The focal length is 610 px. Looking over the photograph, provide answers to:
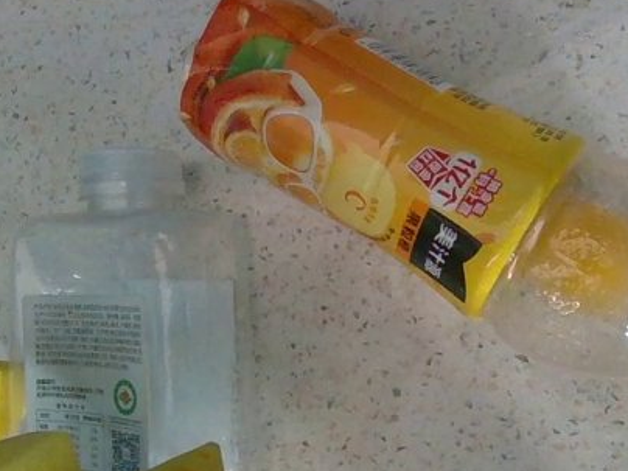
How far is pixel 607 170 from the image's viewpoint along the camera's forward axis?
15.5 centimetres

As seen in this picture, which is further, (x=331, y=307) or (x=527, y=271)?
(x=331, y=307)

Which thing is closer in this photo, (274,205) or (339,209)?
(339,209)

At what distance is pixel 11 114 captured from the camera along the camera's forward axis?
326mm

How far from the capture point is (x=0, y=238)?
32.8 centimetres

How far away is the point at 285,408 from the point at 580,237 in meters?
0.148

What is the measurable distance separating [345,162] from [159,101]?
0.448 feet

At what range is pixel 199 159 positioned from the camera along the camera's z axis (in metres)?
0.274

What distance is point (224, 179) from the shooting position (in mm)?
269

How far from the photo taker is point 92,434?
9.12 inches

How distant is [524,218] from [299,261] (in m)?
0.117

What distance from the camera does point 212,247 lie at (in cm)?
26.2

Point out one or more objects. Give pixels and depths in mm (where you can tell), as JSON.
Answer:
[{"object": "clear bottle", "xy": [126, 322]}, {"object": "orange-labelled juice bottle", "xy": [398, 190], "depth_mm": 173}]

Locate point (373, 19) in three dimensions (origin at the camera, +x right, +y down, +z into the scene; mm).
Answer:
(24, -85, 238)

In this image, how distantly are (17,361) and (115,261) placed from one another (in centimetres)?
6.2

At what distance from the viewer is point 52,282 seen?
0.242 m

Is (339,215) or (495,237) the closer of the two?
(495,237)

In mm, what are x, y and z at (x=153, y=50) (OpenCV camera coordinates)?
(-73, -85, 286)
